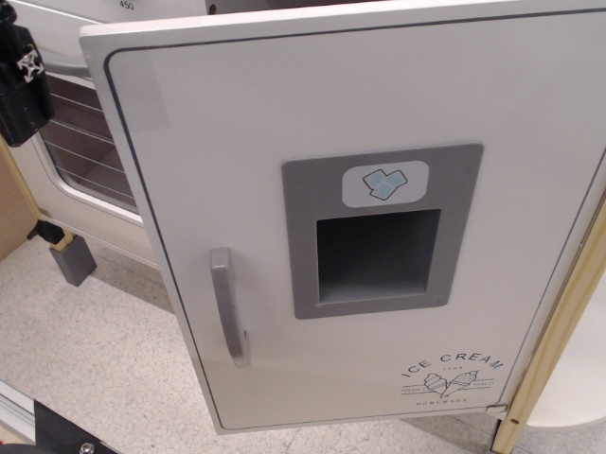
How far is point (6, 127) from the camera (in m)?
0.256
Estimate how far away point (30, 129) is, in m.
0.270
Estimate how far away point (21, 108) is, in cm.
26.1
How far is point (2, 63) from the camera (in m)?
0.234
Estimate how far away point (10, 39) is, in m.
0.226
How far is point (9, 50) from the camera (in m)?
0.229
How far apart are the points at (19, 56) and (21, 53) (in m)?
0.001
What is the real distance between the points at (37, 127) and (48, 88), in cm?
2.1
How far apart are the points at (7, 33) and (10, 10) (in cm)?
0.9
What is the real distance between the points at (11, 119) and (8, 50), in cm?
3.4
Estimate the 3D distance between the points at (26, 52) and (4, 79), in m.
0.016
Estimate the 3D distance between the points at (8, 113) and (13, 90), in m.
0.011
